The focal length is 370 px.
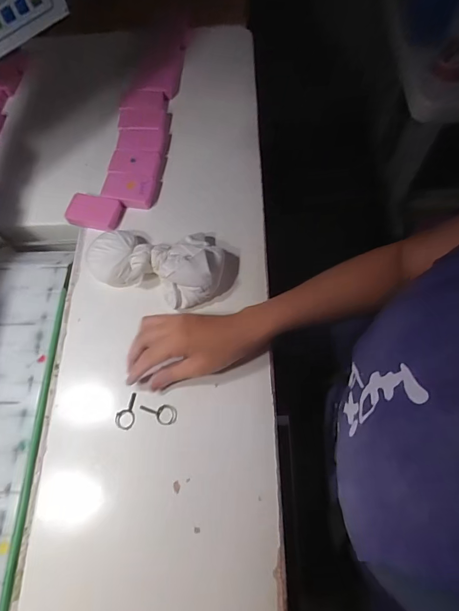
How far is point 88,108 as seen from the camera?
61.0 centimetres

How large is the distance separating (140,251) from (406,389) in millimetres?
327

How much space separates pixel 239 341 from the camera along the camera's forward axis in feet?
1.302

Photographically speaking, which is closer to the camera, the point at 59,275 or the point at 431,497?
the point at 431,497

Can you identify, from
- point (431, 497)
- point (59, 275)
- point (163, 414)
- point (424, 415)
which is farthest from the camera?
point (59, 275)

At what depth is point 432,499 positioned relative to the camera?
0.233 meters

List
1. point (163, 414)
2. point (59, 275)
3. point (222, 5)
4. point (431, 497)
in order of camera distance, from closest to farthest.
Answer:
point (431, 497) < point (163, 414) < point (59, 275) < point (222, 5)

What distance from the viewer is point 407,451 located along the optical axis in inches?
10.42

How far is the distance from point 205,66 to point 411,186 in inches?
31.37

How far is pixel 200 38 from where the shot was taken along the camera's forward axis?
633mm

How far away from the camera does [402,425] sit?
28.1cm

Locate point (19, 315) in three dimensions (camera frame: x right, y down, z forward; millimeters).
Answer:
(-262, 12, 457)

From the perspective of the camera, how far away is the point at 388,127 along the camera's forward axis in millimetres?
1073

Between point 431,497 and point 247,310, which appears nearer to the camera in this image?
point 431,497

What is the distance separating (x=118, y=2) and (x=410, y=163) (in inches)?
34.76

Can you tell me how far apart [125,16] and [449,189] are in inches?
40.33

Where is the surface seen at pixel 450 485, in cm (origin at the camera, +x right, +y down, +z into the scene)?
(13.8, 11.2, 22.8)

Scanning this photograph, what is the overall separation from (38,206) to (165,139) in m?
0.216

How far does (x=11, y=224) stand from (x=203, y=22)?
69.8cm

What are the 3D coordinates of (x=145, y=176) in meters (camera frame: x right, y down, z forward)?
(-0.120, -0.185, 0.524)

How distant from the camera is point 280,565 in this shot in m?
0.352

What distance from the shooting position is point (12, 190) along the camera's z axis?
0.549m

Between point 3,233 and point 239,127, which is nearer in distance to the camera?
point 3,233
